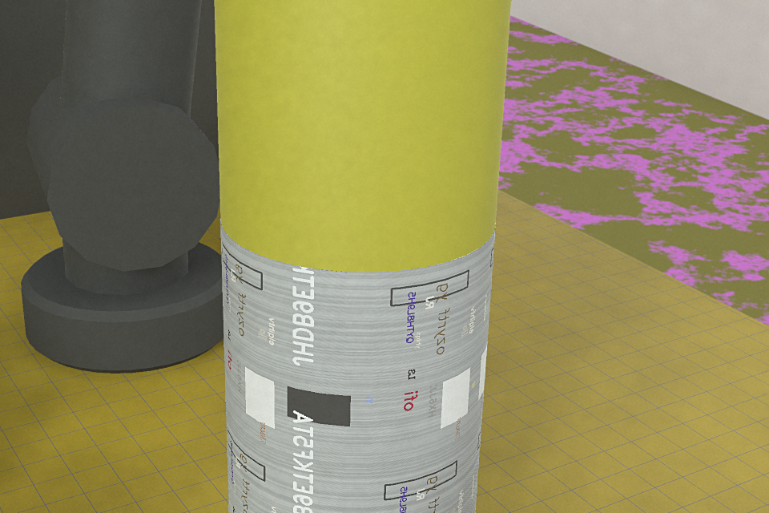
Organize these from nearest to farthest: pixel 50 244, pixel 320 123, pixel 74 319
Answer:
pixel 320 123 → pixel 74 319 → pixel 50 244

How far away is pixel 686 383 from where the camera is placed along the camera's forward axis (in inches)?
23.56

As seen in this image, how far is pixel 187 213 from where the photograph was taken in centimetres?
57.6

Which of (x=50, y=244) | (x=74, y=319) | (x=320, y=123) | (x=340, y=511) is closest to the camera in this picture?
(x=320, y=123)

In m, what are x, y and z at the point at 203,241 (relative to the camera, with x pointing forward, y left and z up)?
(0.754, 0.117, 0.010)

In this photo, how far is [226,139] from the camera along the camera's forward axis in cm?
34.4

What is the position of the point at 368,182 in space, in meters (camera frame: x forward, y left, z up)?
(0.324, 0.005, 0.021)

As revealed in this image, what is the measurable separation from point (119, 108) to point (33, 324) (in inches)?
5.11

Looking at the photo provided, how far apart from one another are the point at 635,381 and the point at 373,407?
281 mm

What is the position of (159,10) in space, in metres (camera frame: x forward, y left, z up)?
(0.548, 0.106, 0.115)

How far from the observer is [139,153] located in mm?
555

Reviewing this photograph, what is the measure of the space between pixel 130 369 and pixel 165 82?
0.145 meters

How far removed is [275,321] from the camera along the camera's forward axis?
34.8 cm

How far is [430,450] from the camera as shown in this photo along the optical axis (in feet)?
1.204

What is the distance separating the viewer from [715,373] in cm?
60.9

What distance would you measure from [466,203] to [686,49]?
151.68 inches

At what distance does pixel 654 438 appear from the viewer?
0.549 m

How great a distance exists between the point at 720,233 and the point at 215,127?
2128 millimetres

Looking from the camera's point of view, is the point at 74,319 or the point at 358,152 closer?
the point at 358,152

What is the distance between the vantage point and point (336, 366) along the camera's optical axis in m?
0.347

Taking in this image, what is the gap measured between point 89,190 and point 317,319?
0.248 meters

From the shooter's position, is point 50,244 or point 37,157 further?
point 50,244

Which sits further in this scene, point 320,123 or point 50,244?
point 50,244
